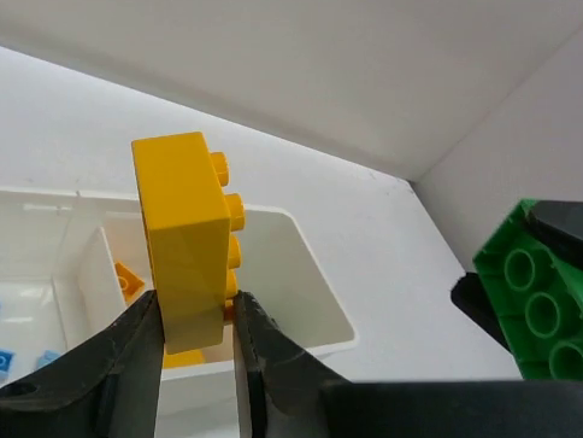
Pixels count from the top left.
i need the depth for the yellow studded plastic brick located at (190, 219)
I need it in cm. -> approx. 10.3 cm
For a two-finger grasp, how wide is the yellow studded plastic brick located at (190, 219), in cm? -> approx. 1.8 cm
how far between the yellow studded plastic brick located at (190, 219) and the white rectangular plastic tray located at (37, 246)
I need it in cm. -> approx. 26.9 cm
